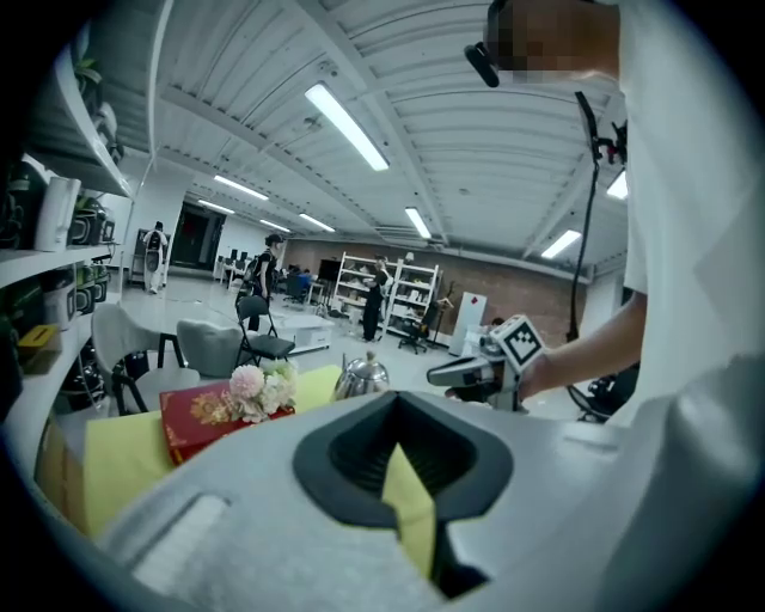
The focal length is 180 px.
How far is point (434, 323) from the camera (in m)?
4.511
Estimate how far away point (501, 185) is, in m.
2.006
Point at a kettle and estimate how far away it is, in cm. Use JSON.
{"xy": [362, 377], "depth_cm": 36.6}
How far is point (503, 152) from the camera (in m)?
1.443
